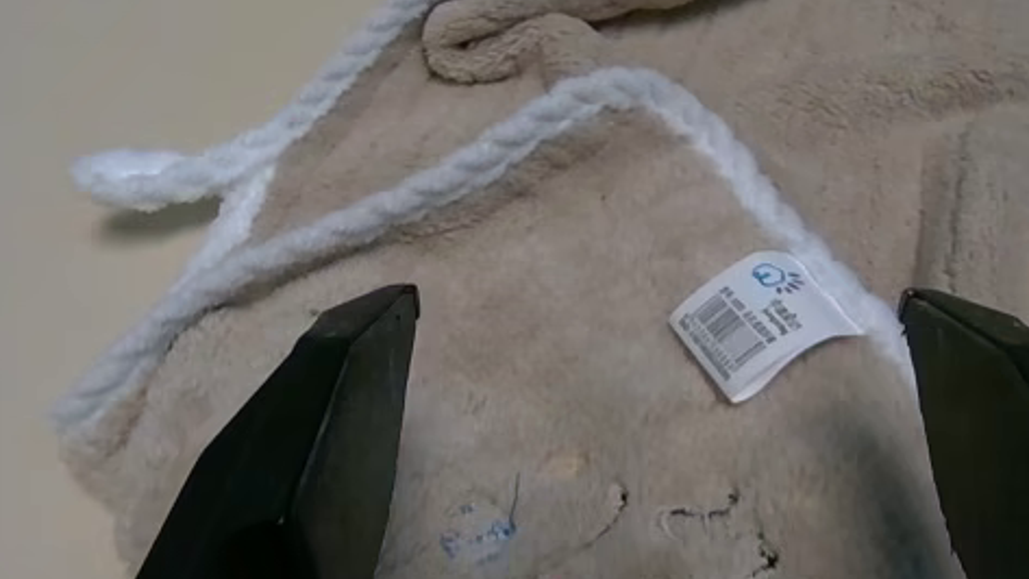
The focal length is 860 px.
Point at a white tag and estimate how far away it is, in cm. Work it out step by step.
Position in the image: (764, 321)
Endpoints: (702, 367), (815, 285)
Apparent size = √((815 − 702)² + (367 − 285)²) = 140 px
Real size ≈ 2.8 cm
Distance from the camera = focal length × real size / apparent size = 860 × 2.8 / 140 = 17.2 cm
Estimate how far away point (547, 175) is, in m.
0.196
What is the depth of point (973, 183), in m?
0.198
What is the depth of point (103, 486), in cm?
16.3
